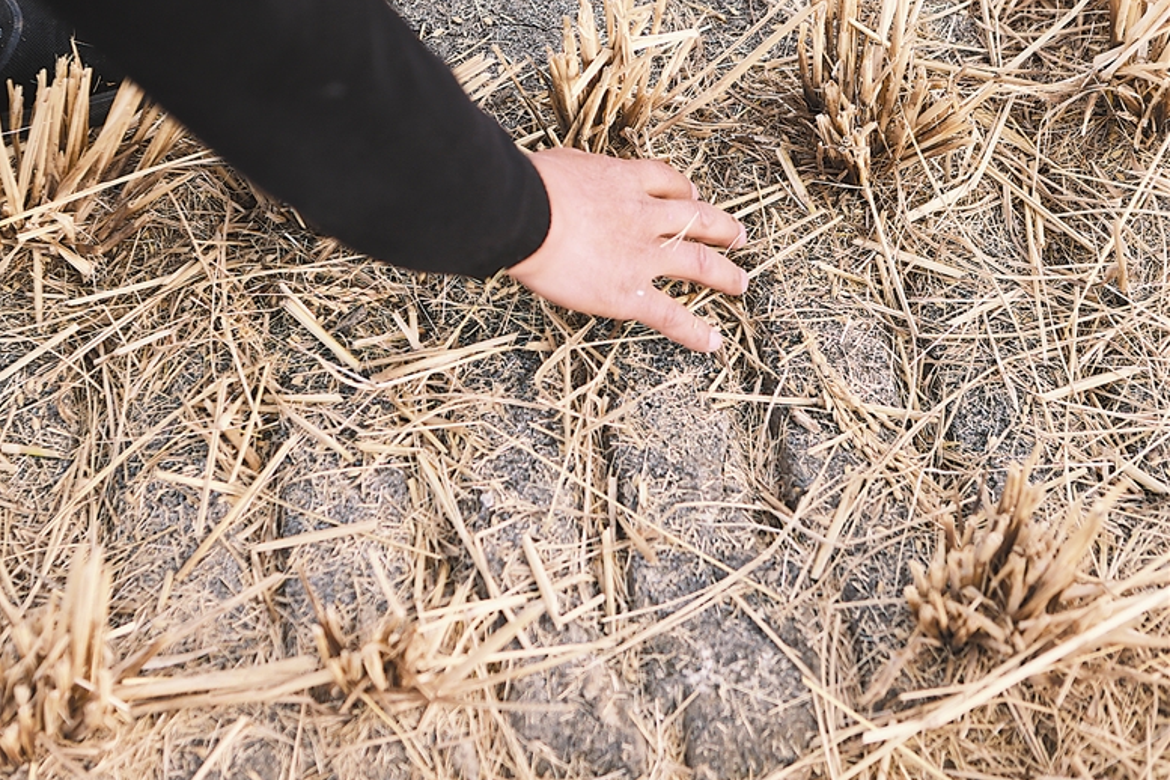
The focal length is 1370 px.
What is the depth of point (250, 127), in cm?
82.1
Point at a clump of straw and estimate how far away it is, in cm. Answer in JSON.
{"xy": [1003, 578], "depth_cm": 95.4}
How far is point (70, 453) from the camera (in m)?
1.07
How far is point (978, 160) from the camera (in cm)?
120.5
